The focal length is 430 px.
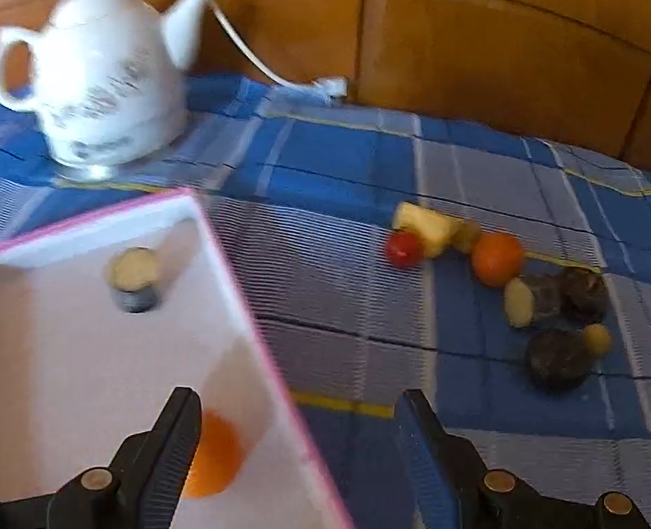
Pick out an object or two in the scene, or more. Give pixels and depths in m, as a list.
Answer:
- pink-rimmed tray (189, 310): 0.249 m
- white kettle (100, 94): 0.298 m
- red tomato (404, 248): 0.287 m

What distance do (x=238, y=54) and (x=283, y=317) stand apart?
1.216 ft

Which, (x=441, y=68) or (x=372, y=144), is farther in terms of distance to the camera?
(x=441, y=68)

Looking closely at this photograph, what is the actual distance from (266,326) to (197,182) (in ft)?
0.524

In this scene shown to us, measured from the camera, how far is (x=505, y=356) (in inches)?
9.92

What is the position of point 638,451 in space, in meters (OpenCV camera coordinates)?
(0.208, 0.118, 0.202)

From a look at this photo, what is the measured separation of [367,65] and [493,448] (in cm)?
43.3

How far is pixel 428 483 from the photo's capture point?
83 mm

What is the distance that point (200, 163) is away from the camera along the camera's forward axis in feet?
1.206

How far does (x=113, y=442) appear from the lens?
185 millimetres

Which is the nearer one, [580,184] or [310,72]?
[580,184]

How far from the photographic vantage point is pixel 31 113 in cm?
44.4

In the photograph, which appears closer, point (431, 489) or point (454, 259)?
point (431, 489)

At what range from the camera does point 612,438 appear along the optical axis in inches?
8.25

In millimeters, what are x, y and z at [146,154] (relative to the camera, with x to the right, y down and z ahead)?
(-171, -108, 375)

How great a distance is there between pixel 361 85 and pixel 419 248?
0.946 ft

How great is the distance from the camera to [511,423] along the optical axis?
217mm

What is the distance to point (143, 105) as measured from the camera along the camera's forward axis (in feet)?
1.076
